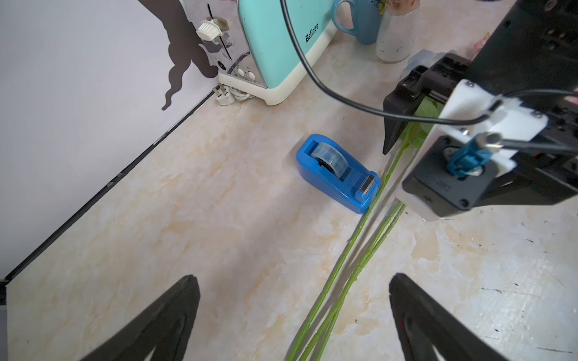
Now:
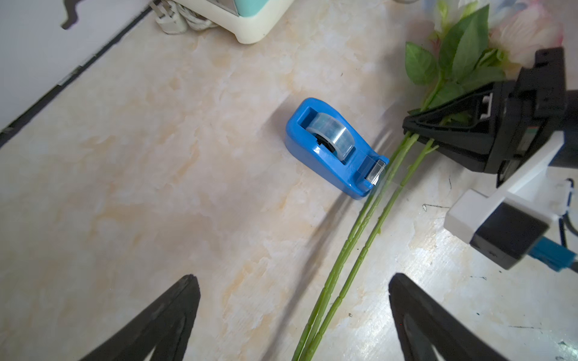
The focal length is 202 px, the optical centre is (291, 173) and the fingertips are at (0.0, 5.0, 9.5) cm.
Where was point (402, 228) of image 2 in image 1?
[403, 238]
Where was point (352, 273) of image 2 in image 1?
[353, 274]
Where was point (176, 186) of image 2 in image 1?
[218, 206]
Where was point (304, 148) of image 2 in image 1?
[310, 171]
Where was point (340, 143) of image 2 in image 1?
[334, 162]
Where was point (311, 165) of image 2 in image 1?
[317, 184]
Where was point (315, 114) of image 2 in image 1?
[317, 144]
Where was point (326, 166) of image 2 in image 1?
[328, 184]
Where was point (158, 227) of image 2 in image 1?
[202, 237]
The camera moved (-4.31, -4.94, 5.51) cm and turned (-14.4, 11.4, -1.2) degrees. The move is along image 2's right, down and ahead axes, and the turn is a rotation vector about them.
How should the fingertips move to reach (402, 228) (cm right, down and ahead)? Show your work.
In image 1: (403, 238)
Lens distortion: small
Corrected for the turn = (403, 238) rotated by (14.4, -11.4, 1.2) degrees = (351, 184)
Disparity in x = 351 - 402 = -51 px
Pixels from centre = 351 - 291 = 60 px
Depth = (focal length × move right - pixels from centre × move ahead) / disparity = (202 × (-4.31) - 60 × 5.51) / (-51) = (-870.62 - 330.6) / (-51) = -1201.22 / (-51) = 23.6 cm
Right of the camera ≈ 13.0 cm
Down from the camera ≈ 6.0 cm
From the fingertips = (right, down, depth) - fingertips = (13.0, 6.0, 23.6) - (0.0, 5.0, 9.5) = (13.0, 1.0, 14.1) cm
Would the fingertips close on that exact spot? no
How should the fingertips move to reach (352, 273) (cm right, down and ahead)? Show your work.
In image 1: (353, 274)
Lens distortion: small
Corrected for the turn = (353, 274) rotated by (14.4, -11.4, 1.2) degrees = (306, 215)
Disparity in y = 215 - 273 = -58 px
Pixels from centre = 215 - 173 = 42 px
Depth = (focal length × move down - pixels from centre × move ahead) / disparity = (202 × (-4.94) - 42 × 5.51) / (-58) = (-997.88 - 231.42) / (-58) = -1229.3 / (-58) = 21.2 cm
Right of the camera ≈ 6.4 cm
Down from the camera ≈ 9.9 cm
From the fingertips = (right, down, depth) - fingertips = (6.4, 9.9, 21.2) - (0.0, 5.0, 9.5) = (6.4, 4.9, 11.7) cm
Would the fingertips close on that exact spot? no
